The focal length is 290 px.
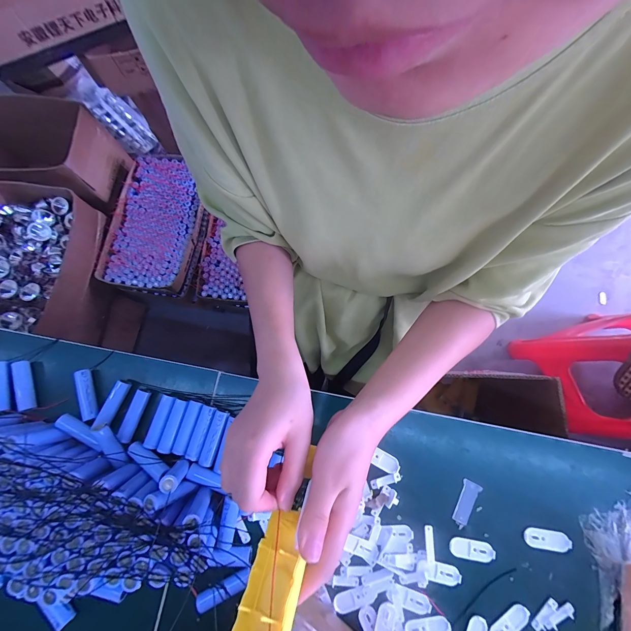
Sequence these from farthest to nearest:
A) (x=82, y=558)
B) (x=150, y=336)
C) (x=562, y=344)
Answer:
(x=150, y=336), (x=562, y=344), (x=82, y=558)

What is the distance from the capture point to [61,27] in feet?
1.63

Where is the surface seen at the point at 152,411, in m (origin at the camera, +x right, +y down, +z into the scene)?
(-0.217, 0.127, 0.382)

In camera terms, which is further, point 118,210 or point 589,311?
point 589,311

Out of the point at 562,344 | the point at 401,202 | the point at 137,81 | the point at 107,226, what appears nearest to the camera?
the point at 401,202

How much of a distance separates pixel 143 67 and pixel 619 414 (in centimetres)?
170.0

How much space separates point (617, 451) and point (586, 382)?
98.2 centimetres

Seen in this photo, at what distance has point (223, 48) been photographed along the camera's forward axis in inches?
6.40

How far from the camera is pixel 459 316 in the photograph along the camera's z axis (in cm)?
32.5

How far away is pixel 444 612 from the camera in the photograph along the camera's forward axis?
12.74 inches

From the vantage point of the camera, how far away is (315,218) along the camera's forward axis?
0.27 m

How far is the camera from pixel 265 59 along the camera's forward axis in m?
0.17

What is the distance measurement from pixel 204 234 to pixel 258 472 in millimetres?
843

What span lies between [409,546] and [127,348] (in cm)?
111.3

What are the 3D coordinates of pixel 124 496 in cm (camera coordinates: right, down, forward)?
(-20.0, 18.8, 30.0)

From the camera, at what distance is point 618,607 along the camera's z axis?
318mm

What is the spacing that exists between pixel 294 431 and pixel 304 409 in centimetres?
2.1

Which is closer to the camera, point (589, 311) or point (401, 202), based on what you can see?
point (401, 202)

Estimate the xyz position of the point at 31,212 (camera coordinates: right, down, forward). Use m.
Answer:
(-0.721, -0.263, 0.731)

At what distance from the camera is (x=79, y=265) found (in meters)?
0.74

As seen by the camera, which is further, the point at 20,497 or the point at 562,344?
the point at 562,344

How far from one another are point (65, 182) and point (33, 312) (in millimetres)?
370

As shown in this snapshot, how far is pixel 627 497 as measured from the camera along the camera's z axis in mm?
341
